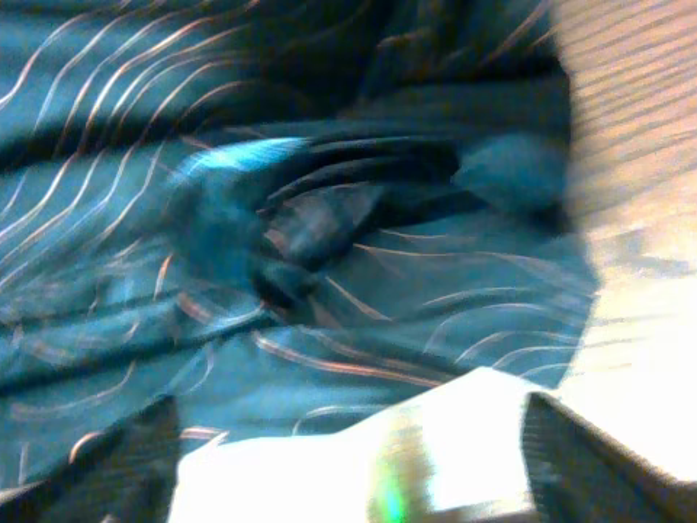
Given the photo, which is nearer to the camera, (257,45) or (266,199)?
(257,45)

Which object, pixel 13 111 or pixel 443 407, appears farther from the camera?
pixel 443 407

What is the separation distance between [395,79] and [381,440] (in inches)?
7.55

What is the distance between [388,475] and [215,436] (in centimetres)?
10.4

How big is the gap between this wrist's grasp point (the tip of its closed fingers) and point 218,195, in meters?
0.124

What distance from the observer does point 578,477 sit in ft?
0.242

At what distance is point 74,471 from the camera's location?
64mm

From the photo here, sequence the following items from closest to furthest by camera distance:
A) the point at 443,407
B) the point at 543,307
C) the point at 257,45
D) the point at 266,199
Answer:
the point at 257,45, the point at 266,199, the point at 543,307, the point at 443,407

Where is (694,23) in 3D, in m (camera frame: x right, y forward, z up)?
(0.131, 0.176, 0.090)

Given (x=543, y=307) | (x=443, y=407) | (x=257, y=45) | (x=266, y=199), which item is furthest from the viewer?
(x=443, y=407)

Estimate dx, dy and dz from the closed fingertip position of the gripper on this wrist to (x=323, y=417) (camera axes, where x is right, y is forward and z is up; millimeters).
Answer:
(-13, 154, -48)

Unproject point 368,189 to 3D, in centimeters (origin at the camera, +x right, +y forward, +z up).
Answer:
(0.8, 19.5, 3.0)

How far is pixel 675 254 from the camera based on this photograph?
8.84 inches

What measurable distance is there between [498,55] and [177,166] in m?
0.129

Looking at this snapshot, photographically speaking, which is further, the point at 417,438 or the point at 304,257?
the point at 417,438

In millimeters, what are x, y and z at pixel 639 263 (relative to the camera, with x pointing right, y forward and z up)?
(140, 225, -1)

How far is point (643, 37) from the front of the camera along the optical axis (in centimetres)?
17.7

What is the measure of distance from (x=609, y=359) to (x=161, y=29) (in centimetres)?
26.0

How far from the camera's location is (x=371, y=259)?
21.3 centimetres

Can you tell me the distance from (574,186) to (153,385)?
0.216 metres

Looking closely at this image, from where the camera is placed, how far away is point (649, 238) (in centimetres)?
22.0

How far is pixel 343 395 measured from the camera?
242 mm

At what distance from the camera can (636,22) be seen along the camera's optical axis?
0.174 meters

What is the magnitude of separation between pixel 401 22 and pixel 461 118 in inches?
1.63

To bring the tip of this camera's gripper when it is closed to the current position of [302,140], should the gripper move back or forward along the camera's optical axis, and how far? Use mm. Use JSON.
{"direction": "forward", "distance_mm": 87}

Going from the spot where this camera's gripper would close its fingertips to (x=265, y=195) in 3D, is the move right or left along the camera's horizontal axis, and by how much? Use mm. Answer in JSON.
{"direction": "left", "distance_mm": 34}

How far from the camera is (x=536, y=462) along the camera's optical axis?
0.290 feet
